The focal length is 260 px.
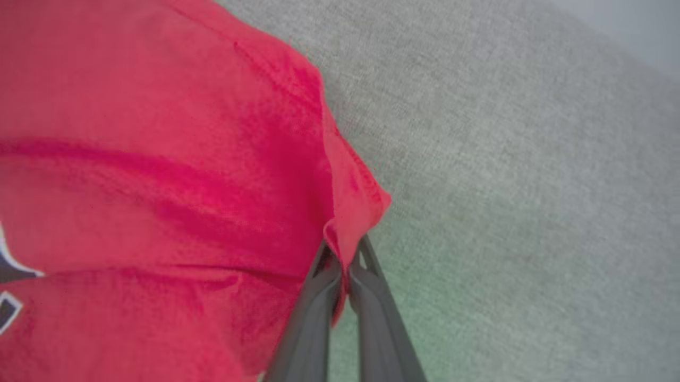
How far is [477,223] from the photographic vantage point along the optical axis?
127 millimetres

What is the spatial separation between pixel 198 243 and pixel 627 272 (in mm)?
216

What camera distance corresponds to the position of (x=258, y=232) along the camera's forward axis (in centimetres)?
11.1

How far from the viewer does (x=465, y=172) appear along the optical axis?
12.9 centimetres

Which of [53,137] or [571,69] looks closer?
[53,137]

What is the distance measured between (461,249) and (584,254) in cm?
6.8

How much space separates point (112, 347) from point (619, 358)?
0.243m

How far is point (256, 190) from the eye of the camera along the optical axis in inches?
4.53

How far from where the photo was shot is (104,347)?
0.101m

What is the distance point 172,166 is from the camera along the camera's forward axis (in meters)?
0.112

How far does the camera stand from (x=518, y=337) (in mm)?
123

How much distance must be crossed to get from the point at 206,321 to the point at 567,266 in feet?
0.566

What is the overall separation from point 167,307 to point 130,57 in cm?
11.4

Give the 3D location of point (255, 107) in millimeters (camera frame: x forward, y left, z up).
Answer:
(118, 38, 37)

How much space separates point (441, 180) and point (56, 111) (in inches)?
7.07

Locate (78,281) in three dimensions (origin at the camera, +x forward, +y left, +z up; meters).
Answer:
(0.103, 0.109, -0.039)

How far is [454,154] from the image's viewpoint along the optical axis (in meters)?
0.130

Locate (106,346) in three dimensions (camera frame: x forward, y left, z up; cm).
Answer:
(10.1, 9.6, -6.4)

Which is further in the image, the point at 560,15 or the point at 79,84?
the point at 560,15

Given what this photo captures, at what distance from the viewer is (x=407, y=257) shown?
0.122 metres
